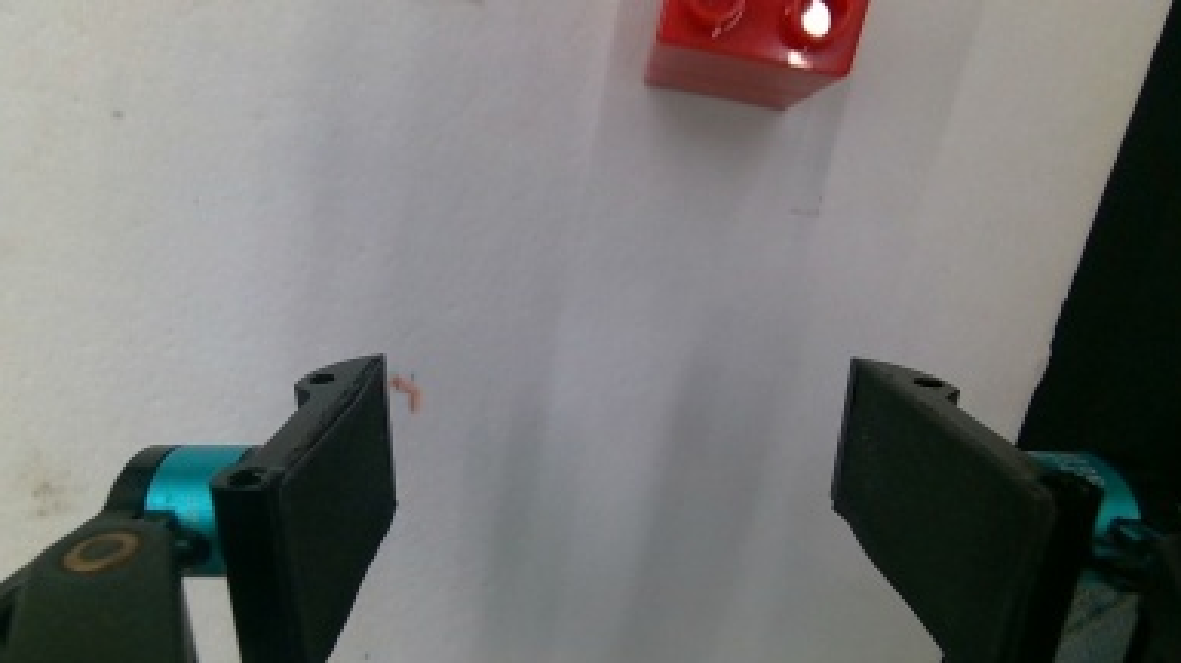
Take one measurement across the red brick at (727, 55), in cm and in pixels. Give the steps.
True span ≈ 3.4 cm
Opposite edges: (648, 55), (854, 55)
Apparent span = 854 - 648 = 206 px
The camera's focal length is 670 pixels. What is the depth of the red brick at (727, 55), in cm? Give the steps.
Depth = focal length * true span / apparent span = 670 * 3.4 / 206 = 11.1 cm
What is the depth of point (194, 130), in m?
0.158
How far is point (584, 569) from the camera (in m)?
0.170
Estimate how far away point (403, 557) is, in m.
0.174
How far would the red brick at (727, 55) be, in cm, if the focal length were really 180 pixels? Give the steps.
Depth = focal length * true span / apparent span = 180 * 3.4 / 206 = 3.0 cm
